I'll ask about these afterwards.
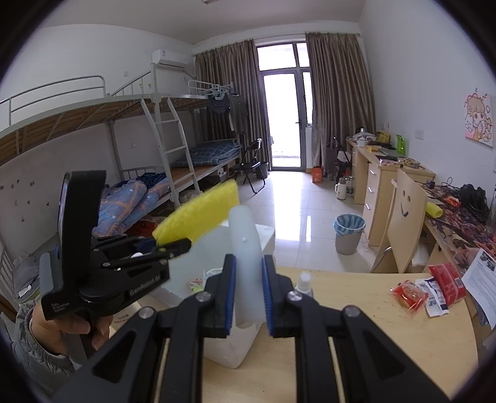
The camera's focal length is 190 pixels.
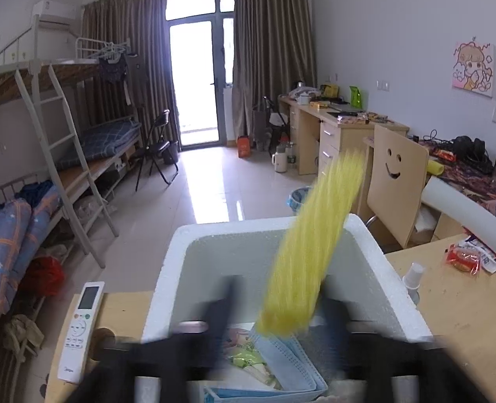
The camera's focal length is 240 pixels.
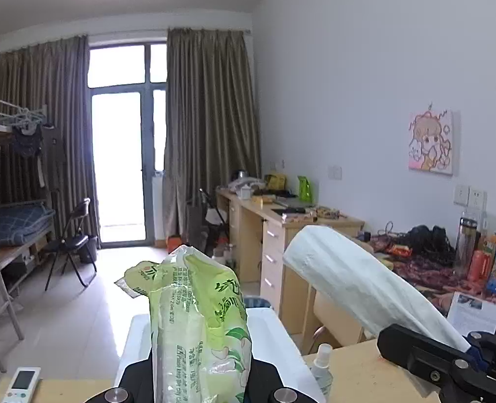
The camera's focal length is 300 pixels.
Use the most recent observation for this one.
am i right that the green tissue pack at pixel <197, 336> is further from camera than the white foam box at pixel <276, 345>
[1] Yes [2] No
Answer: [2] No
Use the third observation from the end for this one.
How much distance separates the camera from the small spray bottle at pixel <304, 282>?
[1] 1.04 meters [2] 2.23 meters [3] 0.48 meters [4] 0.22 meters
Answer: [4] 0.22 meters
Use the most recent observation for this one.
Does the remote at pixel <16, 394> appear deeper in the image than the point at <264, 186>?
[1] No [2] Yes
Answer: [1] No
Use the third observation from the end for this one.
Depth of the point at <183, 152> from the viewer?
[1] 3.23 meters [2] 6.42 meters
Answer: [1] 3.23 meters
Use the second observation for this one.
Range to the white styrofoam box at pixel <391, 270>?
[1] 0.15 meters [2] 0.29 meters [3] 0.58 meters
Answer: [1] 0.15 meters
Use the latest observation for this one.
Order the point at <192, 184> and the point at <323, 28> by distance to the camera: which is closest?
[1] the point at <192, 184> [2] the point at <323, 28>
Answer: [2] the point at <323, 28>
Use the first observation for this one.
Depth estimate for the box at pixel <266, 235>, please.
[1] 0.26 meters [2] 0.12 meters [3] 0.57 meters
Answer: [1] 0.26 meters
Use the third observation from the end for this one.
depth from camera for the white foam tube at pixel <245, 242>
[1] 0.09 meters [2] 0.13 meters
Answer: [2] 0.13 meters
